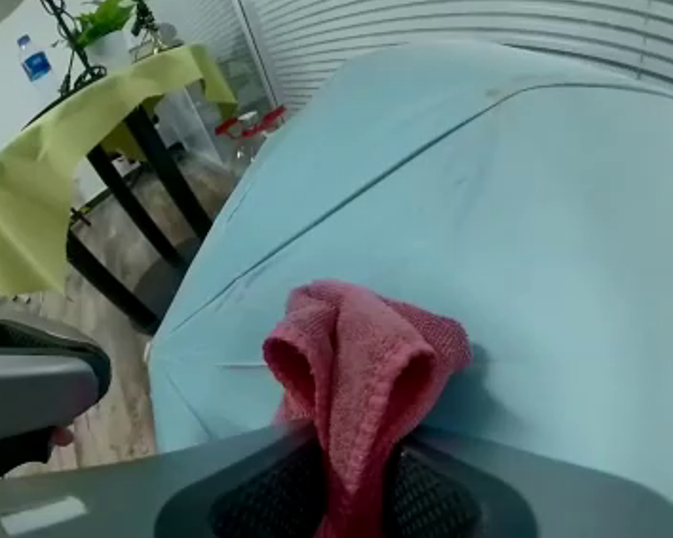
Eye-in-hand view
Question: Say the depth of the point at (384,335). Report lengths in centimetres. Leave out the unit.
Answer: 8.2

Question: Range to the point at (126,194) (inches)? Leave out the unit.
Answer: 43.2

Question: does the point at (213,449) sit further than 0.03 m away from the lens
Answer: Yes

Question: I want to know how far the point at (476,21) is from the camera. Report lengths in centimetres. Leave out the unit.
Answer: 33.4

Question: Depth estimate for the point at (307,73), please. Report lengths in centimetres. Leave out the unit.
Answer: 71.1

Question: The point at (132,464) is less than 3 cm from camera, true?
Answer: No

